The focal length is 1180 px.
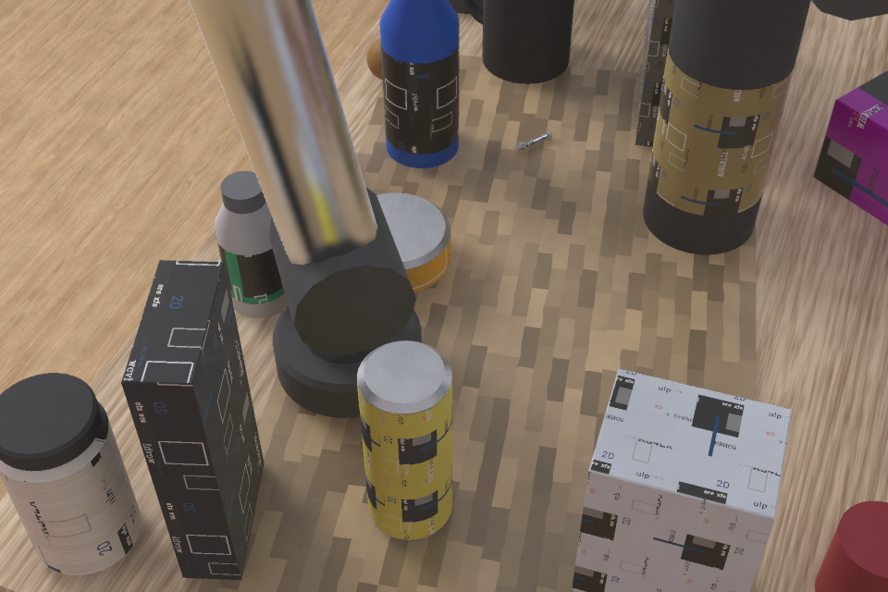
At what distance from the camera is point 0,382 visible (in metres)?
1.92

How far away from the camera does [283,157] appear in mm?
652

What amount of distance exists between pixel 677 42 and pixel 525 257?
201 mm

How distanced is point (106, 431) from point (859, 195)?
0.61 metres

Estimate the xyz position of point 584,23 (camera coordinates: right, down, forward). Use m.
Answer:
(0.135, -0.262, 1.132)

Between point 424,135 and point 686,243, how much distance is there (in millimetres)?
228

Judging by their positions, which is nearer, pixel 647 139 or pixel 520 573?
pixel 520 573

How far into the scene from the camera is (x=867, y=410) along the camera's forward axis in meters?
0.80

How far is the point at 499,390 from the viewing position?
816mm

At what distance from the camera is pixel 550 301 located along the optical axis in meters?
0.88

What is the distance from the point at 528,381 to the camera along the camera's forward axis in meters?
0.82

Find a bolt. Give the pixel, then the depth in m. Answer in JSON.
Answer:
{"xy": [534, 141], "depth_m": 0.997}

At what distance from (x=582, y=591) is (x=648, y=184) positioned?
372 mm

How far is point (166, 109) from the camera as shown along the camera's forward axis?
95.63 inches

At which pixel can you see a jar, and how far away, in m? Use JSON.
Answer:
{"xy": [66, 474], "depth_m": 0.645}

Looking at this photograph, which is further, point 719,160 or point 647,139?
point 647,139

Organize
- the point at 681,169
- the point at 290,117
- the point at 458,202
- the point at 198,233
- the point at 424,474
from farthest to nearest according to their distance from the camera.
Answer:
1. the point at 198,233
2. the point at 458,202
3. the point at 681,169
4. the point at 424,474
5. the point at 290,117

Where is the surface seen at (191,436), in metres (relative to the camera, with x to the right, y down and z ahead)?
(-0.131, 0.073, 0.610)

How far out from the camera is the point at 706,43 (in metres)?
0.78
